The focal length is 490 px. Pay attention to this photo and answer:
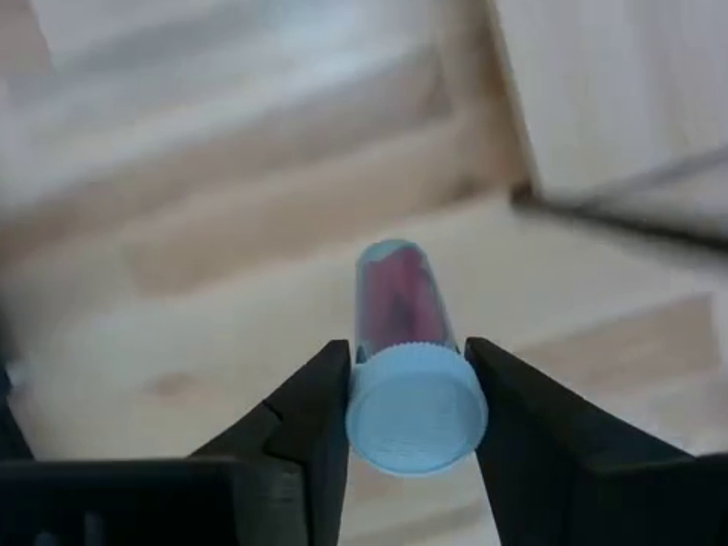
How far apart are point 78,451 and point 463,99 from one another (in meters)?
0.29

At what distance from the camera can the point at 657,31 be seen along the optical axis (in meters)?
0.21

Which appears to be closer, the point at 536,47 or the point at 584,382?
the point at 536,47

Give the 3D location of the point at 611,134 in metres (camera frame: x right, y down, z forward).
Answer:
(0.108, -0.060, 0.214)

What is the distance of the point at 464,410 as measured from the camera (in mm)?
85

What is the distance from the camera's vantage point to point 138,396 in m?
0.28

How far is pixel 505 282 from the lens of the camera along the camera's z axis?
0.27 meters

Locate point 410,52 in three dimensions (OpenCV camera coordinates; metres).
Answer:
(0.023, -0.111, 0.247)

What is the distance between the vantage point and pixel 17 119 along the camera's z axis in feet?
0.81

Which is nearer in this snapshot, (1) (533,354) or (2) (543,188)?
(2) (543,188)

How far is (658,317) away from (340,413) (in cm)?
26.2

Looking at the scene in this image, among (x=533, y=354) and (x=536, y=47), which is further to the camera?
(x=533, y=354)

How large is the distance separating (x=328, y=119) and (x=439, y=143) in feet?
0.19

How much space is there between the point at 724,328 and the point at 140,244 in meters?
0.33

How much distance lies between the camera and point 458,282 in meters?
0.27

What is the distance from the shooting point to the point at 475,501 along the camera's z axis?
0.30 metres

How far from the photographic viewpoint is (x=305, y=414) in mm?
70

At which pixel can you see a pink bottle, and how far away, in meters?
[404, 364], 0.083 meters
